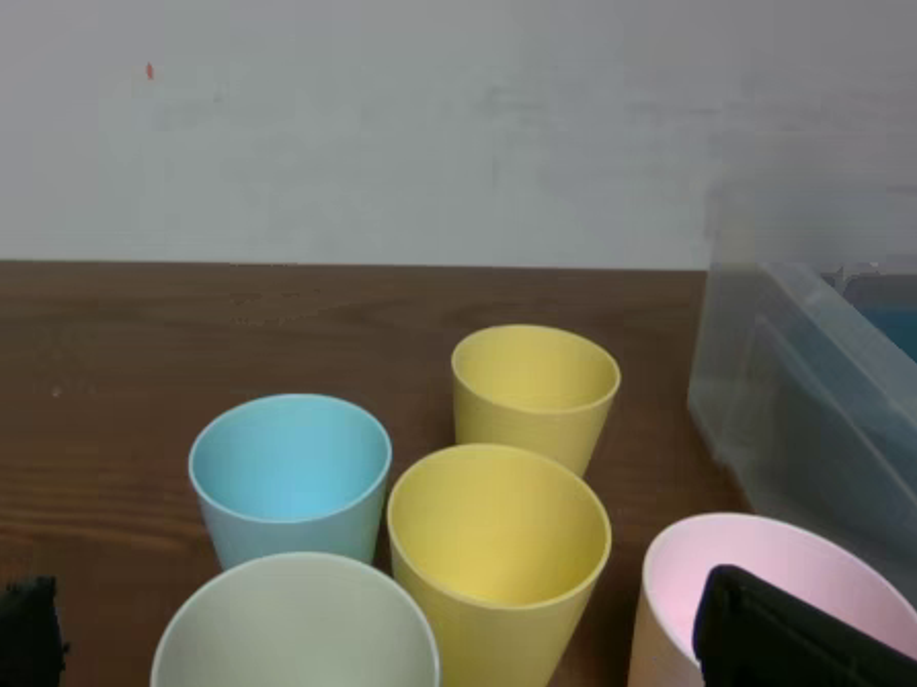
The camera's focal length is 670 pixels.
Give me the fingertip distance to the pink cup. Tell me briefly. Close to 193 mm.
